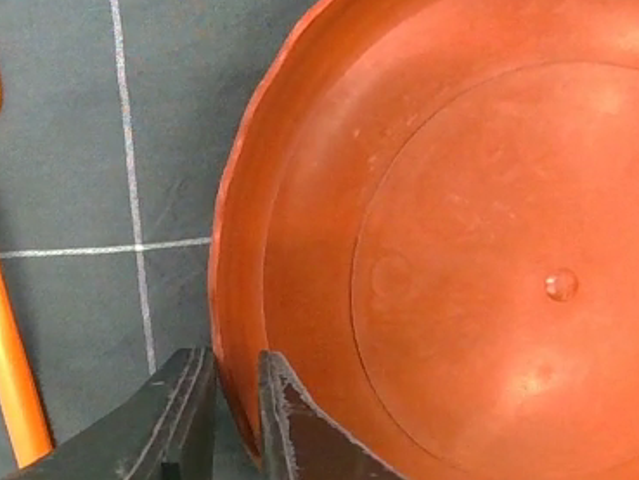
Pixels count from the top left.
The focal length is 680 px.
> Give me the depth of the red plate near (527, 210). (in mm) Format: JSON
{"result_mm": 158}
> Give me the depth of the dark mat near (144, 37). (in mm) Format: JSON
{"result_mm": 143}
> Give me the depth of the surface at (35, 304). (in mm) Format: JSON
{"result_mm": 149}
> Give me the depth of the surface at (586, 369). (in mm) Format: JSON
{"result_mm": 165}
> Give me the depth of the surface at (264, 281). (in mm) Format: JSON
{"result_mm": 152}
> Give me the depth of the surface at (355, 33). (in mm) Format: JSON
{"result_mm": 143}
